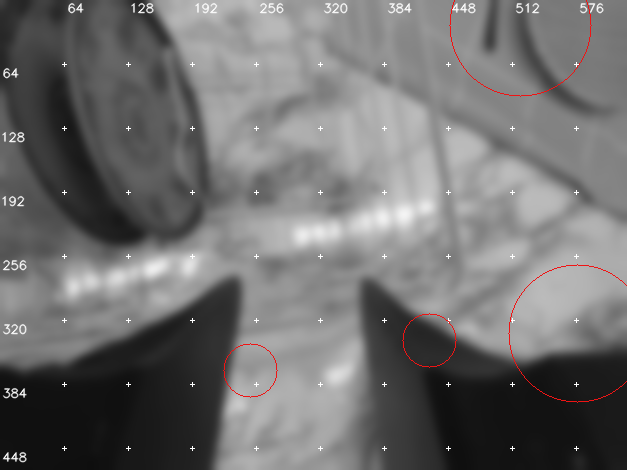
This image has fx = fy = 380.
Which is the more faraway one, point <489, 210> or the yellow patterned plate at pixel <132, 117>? Of point <489, 210> and the yellow patterned plate at pixel <132, 117>, the one farther from the camera is point <489, 210>.
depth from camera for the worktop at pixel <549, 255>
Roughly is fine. In camera coordinates, the worktop at pixel <549, 255> has a depth of 38 centimeters.
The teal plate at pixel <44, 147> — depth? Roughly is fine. The teal plate at pixel <44, 147> is at a depth of 19 centimeters.
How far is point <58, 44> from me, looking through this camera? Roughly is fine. Measured from the camera, point <58, 44> is 21 centimeters away.
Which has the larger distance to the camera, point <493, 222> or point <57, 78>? Of point <493, 222> and point <57, 78>, the camera is farther from point <493, 222>.
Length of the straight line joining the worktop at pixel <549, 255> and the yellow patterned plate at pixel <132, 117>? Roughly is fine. In the real scene, the worktop at pixel <549, 255> and the yellow patterned plate at pixel <132, 117> are separated by 39 centimeters, point to point.
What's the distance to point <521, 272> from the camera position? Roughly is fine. Measured from the camera, point <521, 272> is 37 centimeters away.
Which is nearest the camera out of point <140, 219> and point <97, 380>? Out of point <140, 219> and point <97, 380>, closest to the camera is point <97, 380>.
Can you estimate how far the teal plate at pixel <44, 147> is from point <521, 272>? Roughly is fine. The distance of point <521, 272> from the teal plate at pixel <44, 147> is about 39 centimeters.
